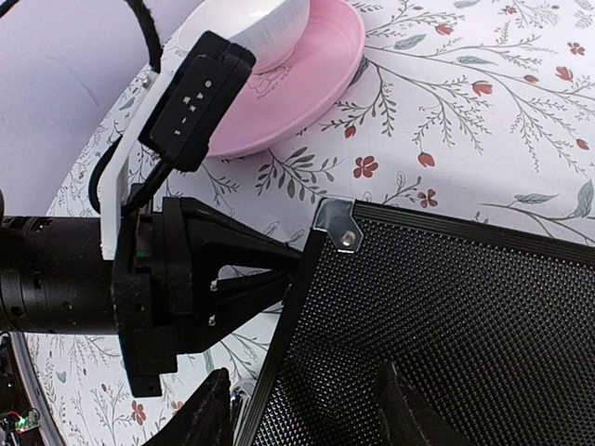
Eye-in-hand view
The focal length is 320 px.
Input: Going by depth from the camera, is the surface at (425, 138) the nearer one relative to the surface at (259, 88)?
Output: Yes.
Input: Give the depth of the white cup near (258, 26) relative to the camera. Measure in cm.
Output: That's 18.9 centimetres.
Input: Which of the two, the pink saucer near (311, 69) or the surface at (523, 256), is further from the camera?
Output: The pink saucer near (311, 69) is further.
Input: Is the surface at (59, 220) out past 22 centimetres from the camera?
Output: No.
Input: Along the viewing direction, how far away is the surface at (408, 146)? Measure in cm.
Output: 18.6 centimetres.
